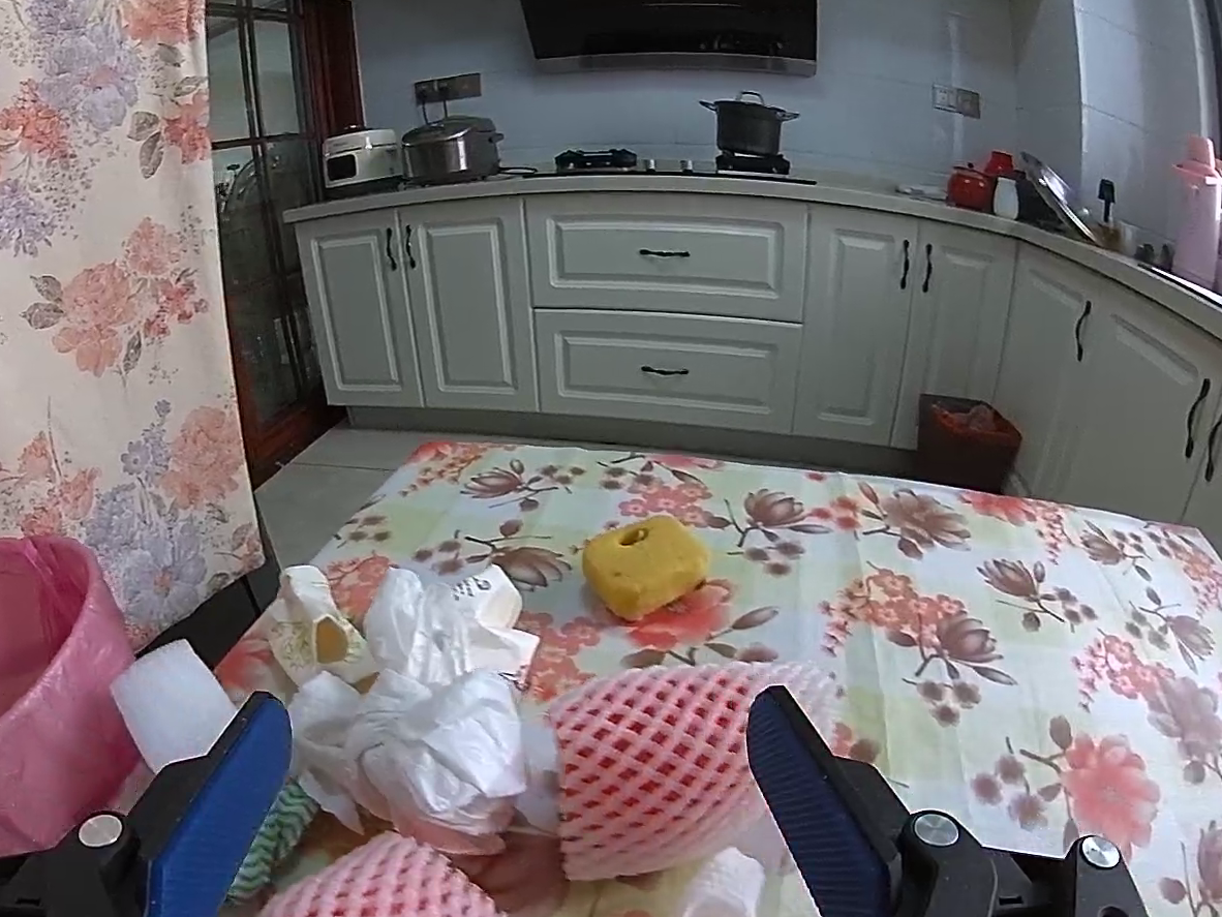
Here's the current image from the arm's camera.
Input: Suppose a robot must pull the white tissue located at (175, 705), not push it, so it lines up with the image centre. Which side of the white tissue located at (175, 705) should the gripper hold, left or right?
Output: Right.
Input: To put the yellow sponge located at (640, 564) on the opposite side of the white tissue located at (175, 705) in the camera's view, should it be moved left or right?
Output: Left.
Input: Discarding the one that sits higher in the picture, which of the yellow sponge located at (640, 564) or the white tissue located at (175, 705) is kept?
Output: The white tissue.
